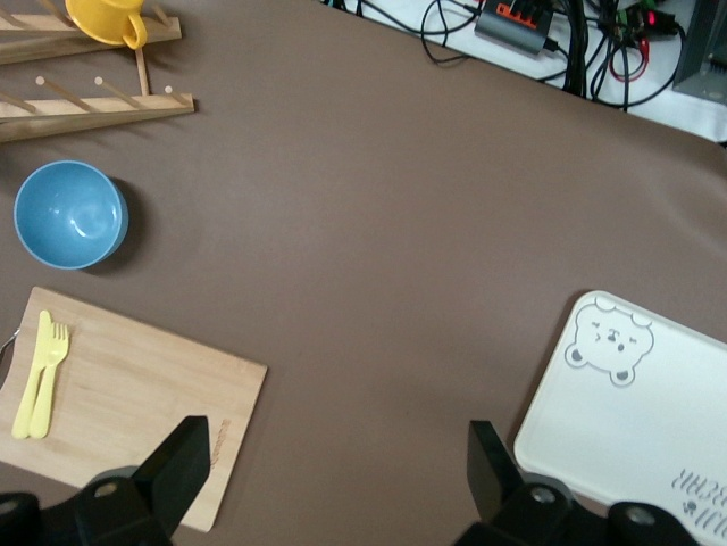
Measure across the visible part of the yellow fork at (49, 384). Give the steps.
Actual size: about 15.4 cm
Endpoints: (37, 437), (63, 324)
Apparent size = sqrt((63 - 37)^2 + (437 - 324)^2) = 116 px
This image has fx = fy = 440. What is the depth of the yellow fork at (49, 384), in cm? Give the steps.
Depth = focal length * actual size / apparent size = 440 * 15.4 / 116 = 58.4 cm
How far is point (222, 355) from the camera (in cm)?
58.8
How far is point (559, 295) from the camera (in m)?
0.605
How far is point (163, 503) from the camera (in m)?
0.117
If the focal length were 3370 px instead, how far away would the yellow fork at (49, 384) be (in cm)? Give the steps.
Depth = focal length * actual size / apparent size = 3370 * 15.4 / 116 = 447.4 cm
